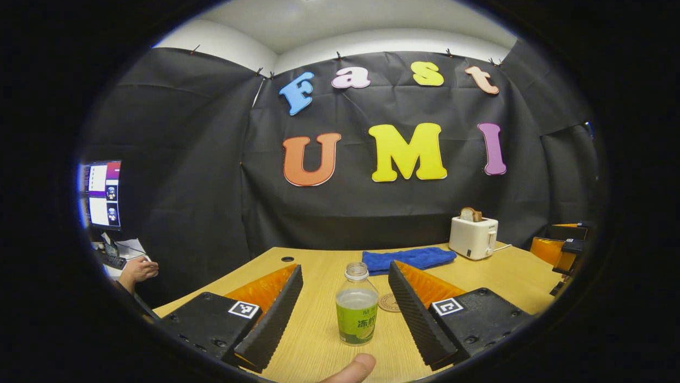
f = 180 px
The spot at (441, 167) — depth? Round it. 26 inches
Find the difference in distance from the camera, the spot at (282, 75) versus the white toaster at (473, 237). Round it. 19 inches
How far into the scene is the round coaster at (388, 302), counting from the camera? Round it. 12 inches
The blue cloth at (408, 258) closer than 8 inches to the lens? No
